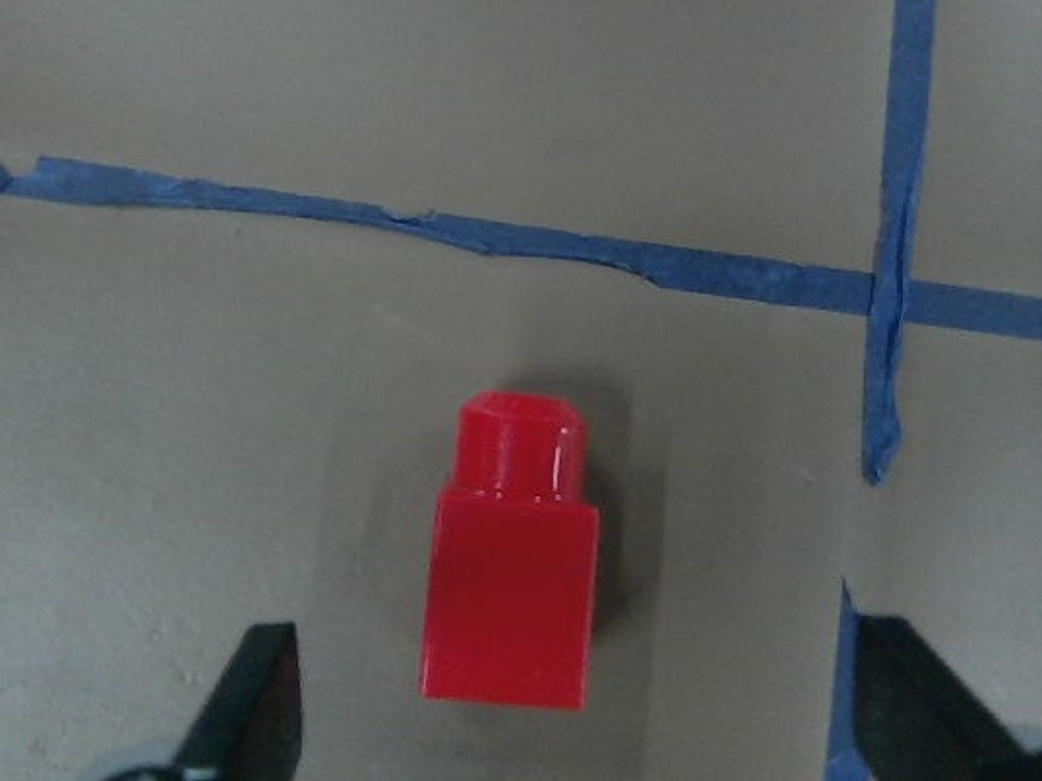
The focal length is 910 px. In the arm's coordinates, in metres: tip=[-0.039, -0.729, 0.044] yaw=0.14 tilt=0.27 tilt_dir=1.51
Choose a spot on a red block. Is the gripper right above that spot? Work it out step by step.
Red block: pixel (507, 636)
Where the gripper would land: (565, 630)
Gap right in the picture ≈ -0.011 m
Gap up in the picture ≈ -0.001 m
Picture right, in the arm's axes = (cos(yaw), sin(yaw)) = (cos(0.14), sin(0.14)) = (0.990, 0.140)
Picture up, in the arm's axes = (-sin(yaw), cos(yaw)) = (-0.140, 0.990)
Move = gap right × picture right + gap up × picture up = -0.011 × (0.990, 0.140) + (-0.001) × (-0.140, 0.990) = (-0.011, -0.003) m
Target = tip + move = (-0.039, -0.729) + (-0.011, -0.003) = (-0.050, -0.732) m
Distance to move = √((-0.011)² + (-0.003)²) = 0.011 m
Lined up (within 0.02 m)? 0.011 < 0.02, so yes
